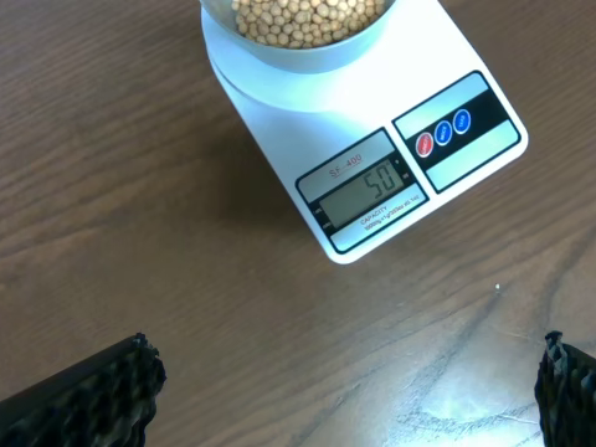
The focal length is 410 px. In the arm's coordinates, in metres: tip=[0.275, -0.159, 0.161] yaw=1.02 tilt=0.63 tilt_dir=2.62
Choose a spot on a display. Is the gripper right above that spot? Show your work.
Display: at (378, 184)
Spot straight below the gripper: (355, 322)
Error right in the picture ≈ 0.014 m
Error up in the picture ≈ 0.086 m
Picture right, in the arm's axes = (cos(yaw), sin(yaw)) = (cos(1.02), sin(1.02)) = (0.523, 0.852)
Picture up, in the arm's axes = (-sin(yaw), cos(yaw)) = (-0.852, 0.523)
Move = error right × picture right + error up × picture up = 0.014 × (0.523, 0.852) + 0.086 × (-0.852, 0.523) = (-0.066, 0.057) m
Target = tip + move = (0.275, -0.159) + (-0.066, 0.057) = (0.209, -0.102) m
Distance to move = √((-0.066)² + 0.057²) = 0.087 m
Lined up (within 0.02 m)? 0.087 ≥ 0.02, so no
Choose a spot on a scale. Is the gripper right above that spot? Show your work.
Scale: at (383, 132)
Spot straight below the gripper: (355, 322)
Error right in the picture ≈ 0.017 m
Error up in the picture ≈ 0.120 m
Picture right, in the arm's axes = (cos(yaw), sin(yaw)) = (cos(1.02), sin(1.02)) = (0.523, 0.852)
Picture up, in the arm's axes = (-sin(yaw), cos(yaw)) = (-0.852, 0.523)
Move = error right × picture right + error up × picture up = 0.017 × (0.523, 0.852) + 0.120 × (-0.852, 0.523) = (-0.093, 0.077) m
Target = tip + move = (0.275, -0.159) + (-0.093, 0.077) = (0.182, -0.082) m
Distance to move = √((-0.093)² + 0.077²) = 0.121 m
Lined up (within 0.02 m)? 0.121 ≥ 0.02, so no
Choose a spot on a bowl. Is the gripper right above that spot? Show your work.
Bowl: at (319, 60)
Spot straight below the gripper: (355, 322)
Error right in the picture ≈ -0.019 m
Error up in the picture ≈ 0.141 m
Picture right, in the arm's axes = (cos(yaw), sin(yaw)) = (cos(1.02), sin(1.02)) = (0.523, 0.852)
Picture up, in the arm's axes = (-sin(yaw), cos(yaw)) = (-0.852, 0.523)
Move = error right × picture right + error up × picture up = -0.019 × (0.523, 0.852) + 0.141 × (-0.852, 0.523) = (-0.130, 0.058) m
Target = tip + move = (0.275, -0.159) + (-0.130, 0.058) = (0.145, -0.101) m
Distance to move = √((-0.130)² + 0.058²) = 0.142 m
Lined up (within 0.02 m)? 0.142 ≥ 0.02, so no
